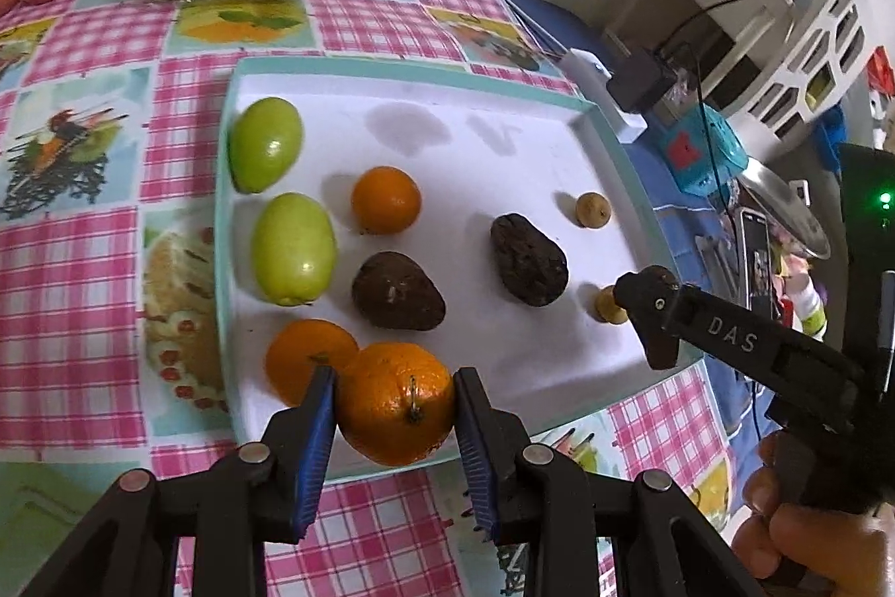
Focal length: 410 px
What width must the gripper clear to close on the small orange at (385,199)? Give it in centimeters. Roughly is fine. Roughly 3 centimeters
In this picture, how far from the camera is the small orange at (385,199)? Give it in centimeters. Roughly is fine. Roughly 19 centimeters
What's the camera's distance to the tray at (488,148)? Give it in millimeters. Roughly 271 millimeters
